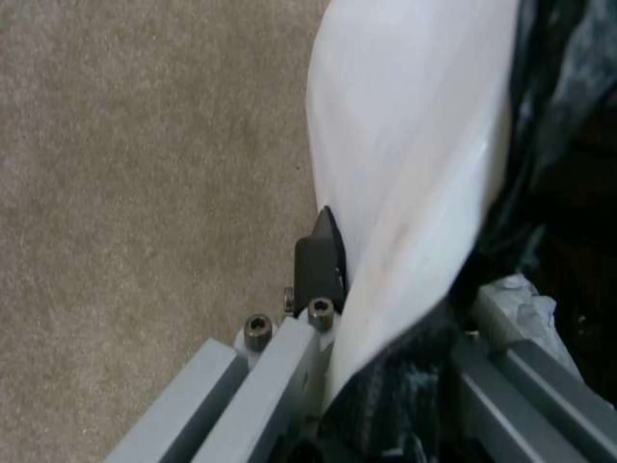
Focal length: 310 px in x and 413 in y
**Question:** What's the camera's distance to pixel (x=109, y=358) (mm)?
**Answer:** 330 millimetres

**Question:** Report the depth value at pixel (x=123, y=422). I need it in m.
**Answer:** 0.331 metres

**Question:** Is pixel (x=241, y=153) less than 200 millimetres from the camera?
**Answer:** No

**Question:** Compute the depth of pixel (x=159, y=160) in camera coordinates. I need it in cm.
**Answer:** 36.1 centimetres

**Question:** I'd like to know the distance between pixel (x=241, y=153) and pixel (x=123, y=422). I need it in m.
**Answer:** 0.262 metres

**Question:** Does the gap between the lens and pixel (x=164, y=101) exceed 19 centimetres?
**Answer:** Yes

